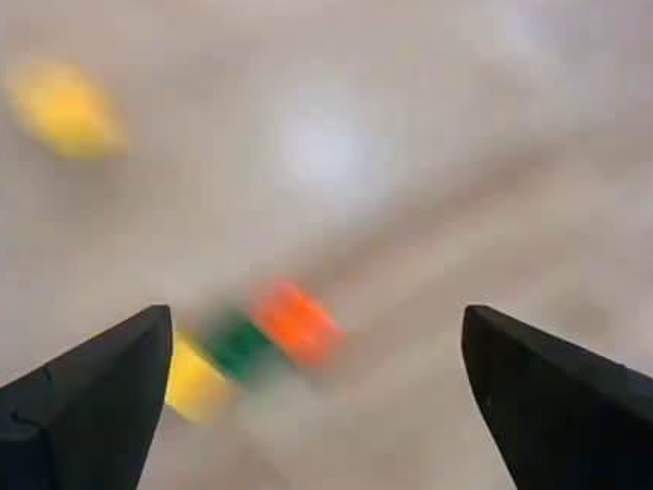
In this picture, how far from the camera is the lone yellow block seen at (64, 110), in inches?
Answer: 9.5 inches or so.
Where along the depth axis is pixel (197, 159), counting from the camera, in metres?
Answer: It's 0.273 metres away.
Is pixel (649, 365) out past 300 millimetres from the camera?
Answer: yes
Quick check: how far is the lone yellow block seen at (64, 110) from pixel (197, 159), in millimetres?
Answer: Somewhere around 72 millimetres.
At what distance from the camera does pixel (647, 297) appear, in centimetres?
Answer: Its depth is about 45.2 centimetres.
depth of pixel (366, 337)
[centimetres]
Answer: Depth: 34.0 centimetres.
